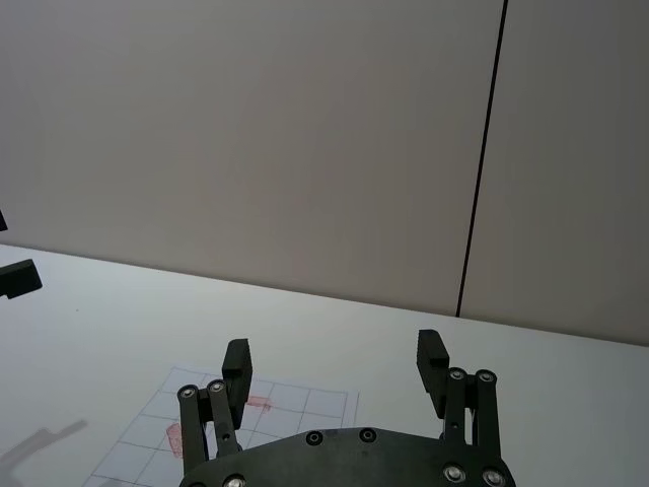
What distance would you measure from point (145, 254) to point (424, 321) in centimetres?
44.6

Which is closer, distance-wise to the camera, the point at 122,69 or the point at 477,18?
the point at 477,18

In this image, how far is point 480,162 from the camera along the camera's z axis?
46.0 cm

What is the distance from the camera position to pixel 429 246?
1.673 feet

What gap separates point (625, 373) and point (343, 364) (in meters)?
0.312

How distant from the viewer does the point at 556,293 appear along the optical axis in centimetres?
48.6

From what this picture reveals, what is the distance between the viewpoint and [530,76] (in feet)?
1.341

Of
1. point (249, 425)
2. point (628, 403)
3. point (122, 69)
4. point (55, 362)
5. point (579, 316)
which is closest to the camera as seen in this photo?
point (249, 425)

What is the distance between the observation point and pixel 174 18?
1.606 ft

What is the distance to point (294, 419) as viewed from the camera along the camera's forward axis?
38.0cm

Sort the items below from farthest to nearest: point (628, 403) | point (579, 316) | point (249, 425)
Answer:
point (579, 316), point (628, 403), point (249, 425)

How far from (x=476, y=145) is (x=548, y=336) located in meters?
0.253

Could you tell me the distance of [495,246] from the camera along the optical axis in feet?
1.593

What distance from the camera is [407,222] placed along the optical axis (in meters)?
0.507

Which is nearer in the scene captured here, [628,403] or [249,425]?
[249,425]

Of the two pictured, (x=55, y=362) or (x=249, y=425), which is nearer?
(x=249, y=425)

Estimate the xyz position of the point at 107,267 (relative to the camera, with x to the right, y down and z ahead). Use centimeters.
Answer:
(-34.2, 3.7, 63.0)

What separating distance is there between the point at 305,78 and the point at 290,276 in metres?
0.271

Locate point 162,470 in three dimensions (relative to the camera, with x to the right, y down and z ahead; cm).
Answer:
(-13.4, 18.9, 33.0)

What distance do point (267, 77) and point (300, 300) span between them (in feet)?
0.969

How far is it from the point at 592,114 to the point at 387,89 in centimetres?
21.2

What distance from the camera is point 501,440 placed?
0.363m

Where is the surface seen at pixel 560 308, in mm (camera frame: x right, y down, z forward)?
(294, 81, 493)
